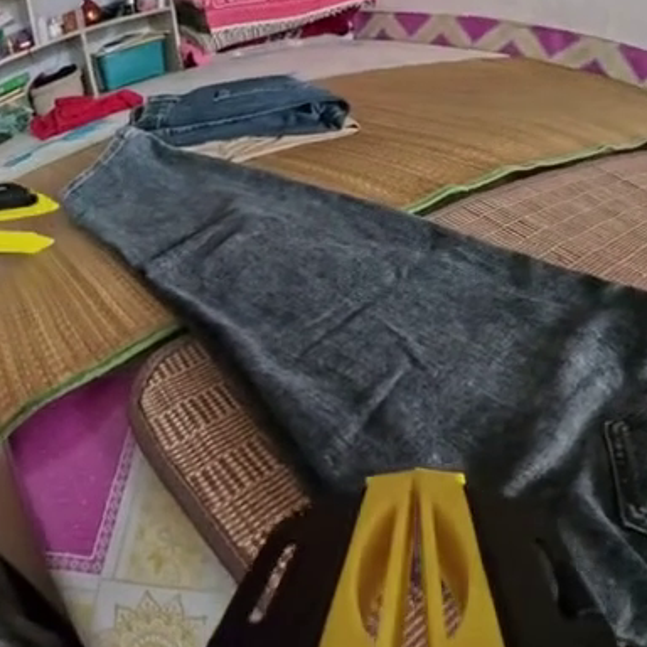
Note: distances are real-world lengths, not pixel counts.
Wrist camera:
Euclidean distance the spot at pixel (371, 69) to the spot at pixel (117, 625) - 2.5 m
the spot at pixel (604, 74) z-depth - 2.4 m
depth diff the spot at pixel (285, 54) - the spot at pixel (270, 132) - 1.9 m
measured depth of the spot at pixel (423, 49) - 2.9 m
